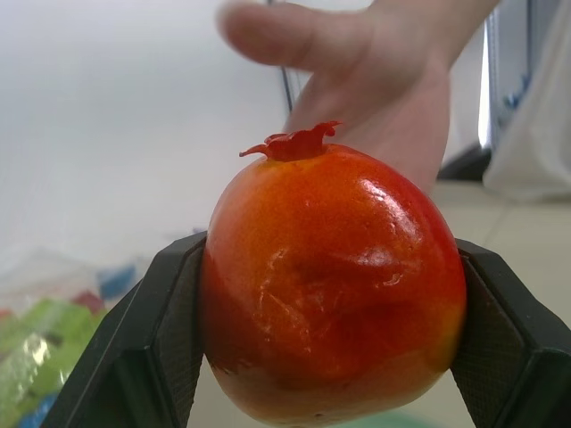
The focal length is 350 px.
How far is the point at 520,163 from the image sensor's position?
1.743ft

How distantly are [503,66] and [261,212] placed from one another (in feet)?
3.822

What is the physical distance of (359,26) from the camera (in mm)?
134

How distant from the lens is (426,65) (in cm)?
15.4

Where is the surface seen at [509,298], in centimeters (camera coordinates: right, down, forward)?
(4.2, 1.6, 6.6)

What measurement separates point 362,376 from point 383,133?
0.115 m

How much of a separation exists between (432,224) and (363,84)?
91 mm

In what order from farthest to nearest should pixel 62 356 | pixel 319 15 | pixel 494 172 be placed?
1. pixel 494 172
2. pixel 62 356
3. pixel 319 15

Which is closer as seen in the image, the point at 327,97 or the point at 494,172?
the point at 327,97

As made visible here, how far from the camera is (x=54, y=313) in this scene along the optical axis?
1.140ft

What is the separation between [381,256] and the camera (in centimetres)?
6.9

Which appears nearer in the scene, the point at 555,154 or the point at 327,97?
the point at 327,97

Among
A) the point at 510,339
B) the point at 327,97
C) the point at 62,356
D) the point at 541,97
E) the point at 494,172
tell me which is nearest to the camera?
the point at 510,339

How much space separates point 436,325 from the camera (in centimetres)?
7.1

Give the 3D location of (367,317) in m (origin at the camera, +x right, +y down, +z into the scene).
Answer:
(0.016, 0.020, 0.068)

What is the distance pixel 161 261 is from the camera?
78 mm

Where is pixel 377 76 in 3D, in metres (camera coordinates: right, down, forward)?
(0.038, -0.057, 0.145)

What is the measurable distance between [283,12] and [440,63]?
0.083m

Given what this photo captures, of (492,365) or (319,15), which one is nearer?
(492,365)

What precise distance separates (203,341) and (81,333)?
0.319 metres

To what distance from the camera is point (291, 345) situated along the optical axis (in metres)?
0.067

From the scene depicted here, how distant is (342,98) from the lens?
0.151 m
